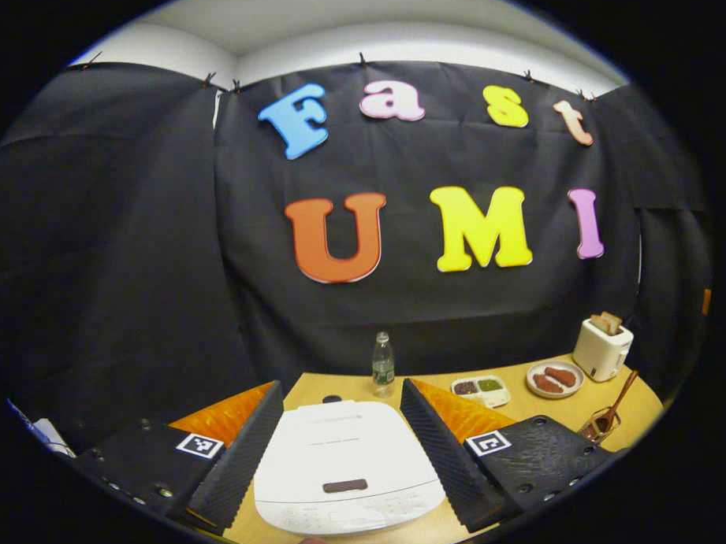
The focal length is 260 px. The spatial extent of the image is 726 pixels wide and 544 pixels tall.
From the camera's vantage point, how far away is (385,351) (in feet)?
1.97

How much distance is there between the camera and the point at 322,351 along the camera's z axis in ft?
2.50

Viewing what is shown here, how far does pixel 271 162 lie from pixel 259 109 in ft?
0.95

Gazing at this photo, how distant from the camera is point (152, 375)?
18.34 inches

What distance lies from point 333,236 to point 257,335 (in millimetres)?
470

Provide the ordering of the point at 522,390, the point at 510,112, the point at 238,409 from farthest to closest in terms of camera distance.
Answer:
the point at 510,112
the point at 522,390
the point at 238,409

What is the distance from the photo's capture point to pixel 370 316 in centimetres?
74.9

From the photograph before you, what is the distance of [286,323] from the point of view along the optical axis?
0.77 meters

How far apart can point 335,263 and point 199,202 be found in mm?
496

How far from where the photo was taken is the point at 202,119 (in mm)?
599

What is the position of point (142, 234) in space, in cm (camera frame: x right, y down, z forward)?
(-59.3, -11.7, 47.8)

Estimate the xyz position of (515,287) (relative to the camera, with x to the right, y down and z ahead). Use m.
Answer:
(0.496, 0.056, 0.706)

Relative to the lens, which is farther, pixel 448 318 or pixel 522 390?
pixel 448 318

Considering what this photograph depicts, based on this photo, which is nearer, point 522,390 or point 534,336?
point 522,390

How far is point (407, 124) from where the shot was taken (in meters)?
0.68

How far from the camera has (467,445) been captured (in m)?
0.07

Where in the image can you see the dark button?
[344, 486]

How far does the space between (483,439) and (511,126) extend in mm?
1014
